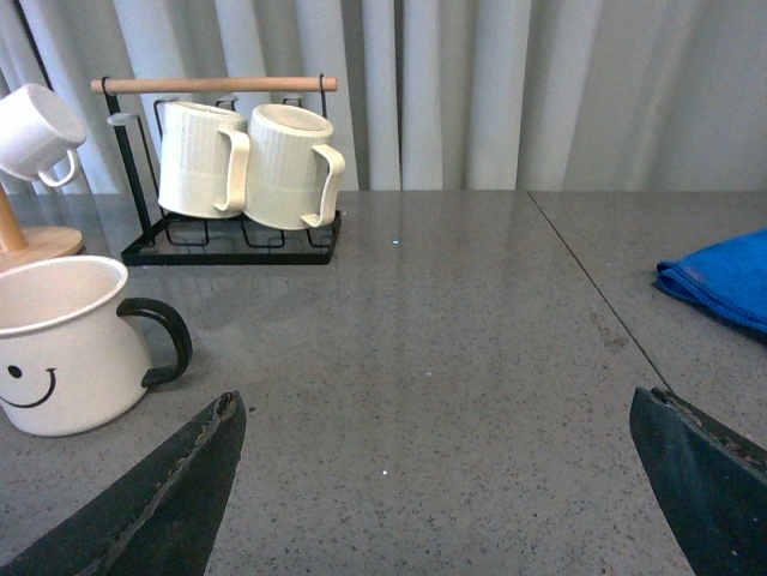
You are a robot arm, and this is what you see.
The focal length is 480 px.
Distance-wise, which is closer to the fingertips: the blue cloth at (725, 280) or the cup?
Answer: The cup
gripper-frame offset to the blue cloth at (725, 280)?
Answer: Right: 29.5 cm, down: 13.1 cm, forward: 29.6 cm
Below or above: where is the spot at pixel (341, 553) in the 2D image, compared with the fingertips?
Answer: Below
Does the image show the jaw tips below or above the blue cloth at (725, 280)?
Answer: Below
